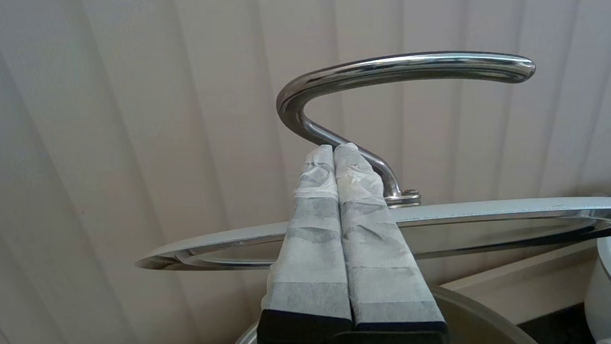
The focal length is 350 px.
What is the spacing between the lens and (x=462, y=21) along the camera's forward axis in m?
0.398

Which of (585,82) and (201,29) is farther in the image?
(585,82)

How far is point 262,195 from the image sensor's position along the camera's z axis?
0.436 m

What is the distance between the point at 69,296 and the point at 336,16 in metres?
0.444

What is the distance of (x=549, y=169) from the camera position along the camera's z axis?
1.712 feet

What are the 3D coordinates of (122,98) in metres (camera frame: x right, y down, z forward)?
(-0.181, -0.072, 0.351)

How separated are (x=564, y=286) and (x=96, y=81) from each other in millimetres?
616

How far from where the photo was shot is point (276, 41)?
36.3 cm

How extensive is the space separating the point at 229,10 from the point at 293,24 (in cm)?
6.3

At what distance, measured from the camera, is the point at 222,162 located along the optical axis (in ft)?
1.333

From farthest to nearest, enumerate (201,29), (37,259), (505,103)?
(505,103), (37,259), (201,29)

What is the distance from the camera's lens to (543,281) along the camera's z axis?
488mm

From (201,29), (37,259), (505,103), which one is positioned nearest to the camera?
(201,29)

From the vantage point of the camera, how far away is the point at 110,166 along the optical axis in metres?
0.376

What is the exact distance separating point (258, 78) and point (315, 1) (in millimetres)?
94

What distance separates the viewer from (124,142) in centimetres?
36.9

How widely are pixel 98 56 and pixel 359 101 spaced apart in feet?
0.883

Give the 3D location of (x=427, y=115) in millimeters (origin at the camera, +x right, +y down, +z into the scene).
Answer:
(151, -70, 443)

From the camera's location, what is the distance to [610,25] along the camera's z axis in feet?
1.436

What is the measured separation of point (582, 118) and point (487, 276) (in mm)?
255

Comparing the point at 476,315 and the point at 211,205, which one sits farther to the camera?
the point at 211,205

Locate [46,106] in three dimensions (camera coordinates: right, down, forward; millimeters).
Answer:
(-247, -62, 337)
